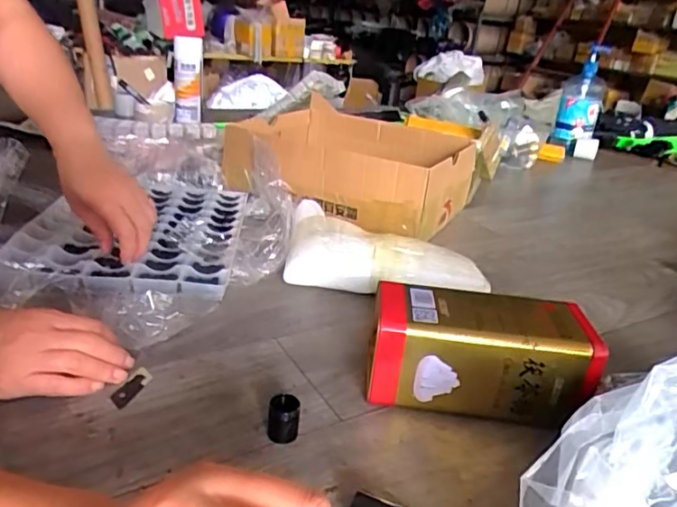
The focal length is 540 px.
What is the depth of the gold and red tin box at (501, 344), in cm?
45.0
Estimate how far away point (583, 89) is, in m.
1.333
